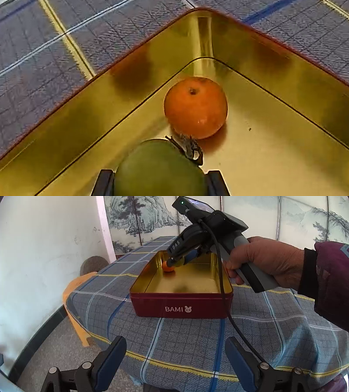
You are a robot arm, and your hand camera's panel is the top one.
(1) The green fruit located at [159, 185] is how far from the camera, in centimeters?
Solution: 10.2 centimeters or so.
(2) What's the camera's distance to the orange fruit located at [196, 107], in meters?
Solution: It's about 0.163 meters away.
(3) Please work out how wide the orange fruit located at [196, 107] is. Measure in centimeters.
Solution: That'd be about 3.8 centimeters.
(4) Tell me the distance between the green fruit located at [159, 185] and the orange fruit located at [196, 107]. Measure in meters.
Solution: Looks like 0.070 meters.
